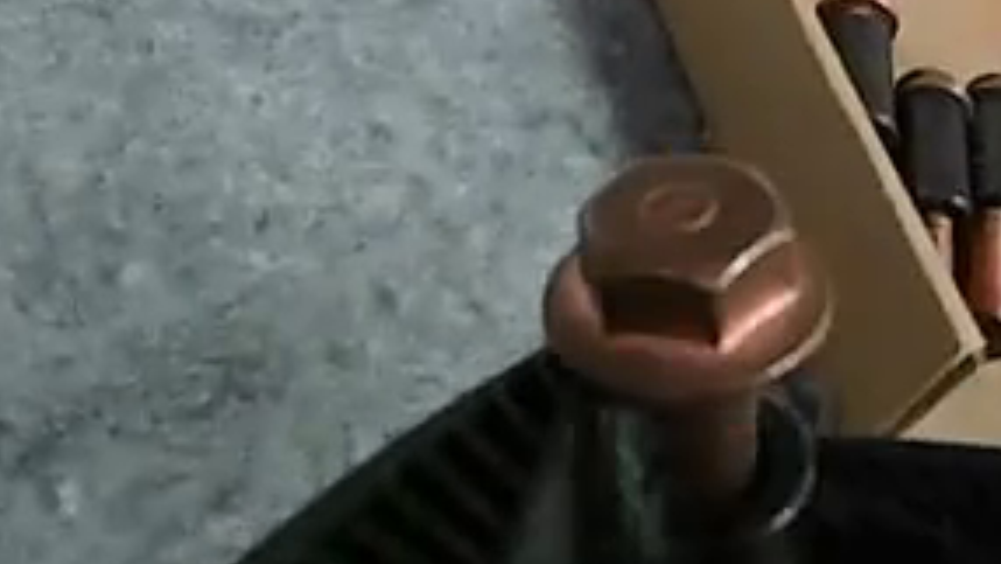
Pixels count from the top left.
Which way must the copper bolt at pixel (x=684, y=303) move to be centred horizontally in the photo, right or left?
Answer:
Left.
Is the copper bolt narrow enough for the robot's fingers, which open to 3.7 cm?
Answer:
Yep.
